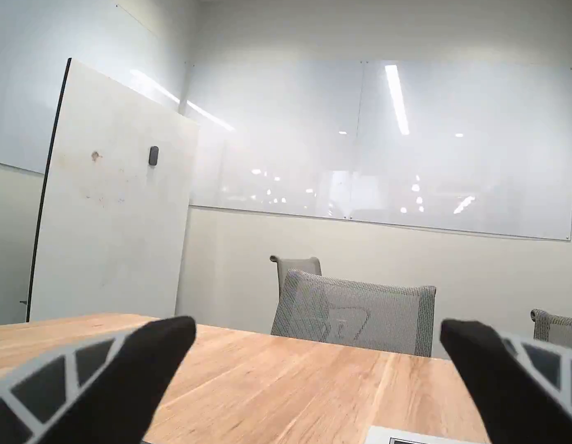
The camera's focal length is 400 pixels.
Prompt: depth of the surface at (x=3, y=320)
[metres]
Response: About 2.047 m from the camera.

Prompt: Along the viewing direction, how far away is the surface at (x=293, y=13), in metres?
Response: About 3.262 m.

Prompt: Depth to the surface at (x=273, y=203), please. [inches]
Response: It's about 122.5 in away.

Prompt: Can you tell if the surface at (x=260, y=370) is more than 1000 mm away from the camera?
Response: Nope.

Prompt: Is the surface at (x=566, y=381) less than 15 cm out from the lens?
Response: Yep.

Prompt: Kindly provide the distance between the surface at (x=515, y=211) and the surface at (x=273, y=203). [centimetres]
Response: 174.0 cm

